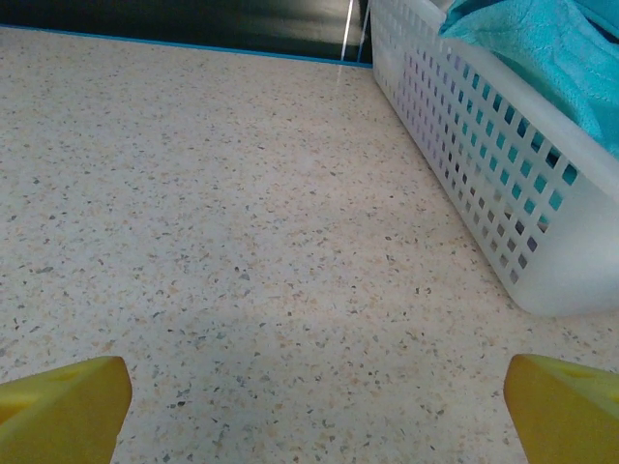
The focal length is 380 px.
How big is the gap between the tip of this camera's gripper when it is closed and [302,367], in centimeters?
8.4

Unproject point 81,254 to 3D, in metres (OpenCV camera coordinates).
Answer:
(-0.122, 0.010, 0.200)

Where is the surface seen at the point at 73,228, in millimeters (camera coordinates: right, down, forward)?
(-134, -4, 211)

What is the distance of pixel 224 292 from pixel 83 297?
0.222ft

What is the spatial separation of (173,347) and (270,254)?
0.233 ft

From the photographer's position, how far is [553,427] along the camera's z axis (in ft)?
0.25

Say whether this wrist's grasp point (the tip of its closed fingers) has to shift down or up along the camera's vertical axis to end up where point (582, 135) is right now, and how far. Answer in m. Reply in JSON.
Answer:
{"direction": "up", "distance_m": 0.072}

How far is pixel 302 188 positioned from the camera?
255 mm

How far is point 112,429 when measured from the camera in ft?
0.29

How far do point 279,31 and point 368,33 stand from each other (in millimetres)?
97

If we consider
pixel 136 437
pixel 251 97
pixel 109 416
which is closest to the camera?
pixel 109 416

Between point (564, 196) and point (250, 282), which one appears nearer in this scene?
point (564, 196)

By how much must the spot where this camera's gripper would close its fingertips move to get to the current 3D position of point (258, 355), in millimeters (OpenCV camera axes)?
(-25, 20, 81)

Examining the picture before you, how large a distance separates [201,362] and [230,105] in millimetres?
222

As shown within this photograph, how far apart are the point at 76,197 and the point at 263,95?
178 mm

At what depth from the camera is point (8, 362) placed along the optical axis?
0.16 m

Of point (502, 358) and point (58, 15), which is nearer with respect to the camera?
point (502, 358)

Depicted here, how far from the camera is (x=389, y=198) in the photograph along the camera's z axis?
0.26 meters

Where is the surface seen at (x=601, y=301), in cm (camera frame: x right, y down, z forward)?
(14.4, 3.2, 18.6)

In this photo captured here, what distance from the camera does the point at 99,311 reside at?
0.18m

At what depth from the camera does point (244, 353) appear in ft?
0.57

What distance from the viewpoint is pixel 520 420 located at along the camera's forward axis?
0.09 metres

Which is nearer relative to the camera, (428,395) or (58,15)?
(428,395)

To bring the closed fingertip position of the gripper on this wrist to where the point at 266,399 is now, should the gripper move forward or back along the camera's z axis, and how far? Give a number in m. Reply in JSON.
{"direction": "forward", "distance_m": 0.068}

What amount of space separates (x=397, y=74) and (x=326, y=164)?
10.6 cm

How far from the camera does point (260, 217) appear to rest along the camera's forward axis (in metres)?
0.23

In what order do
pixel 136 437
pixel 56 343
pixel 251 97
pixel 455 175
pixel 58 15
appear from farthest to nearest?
pixel 58 15 > pixel 251 97 > pixel 455 175 > pixel 56 343 > pixel 136 437
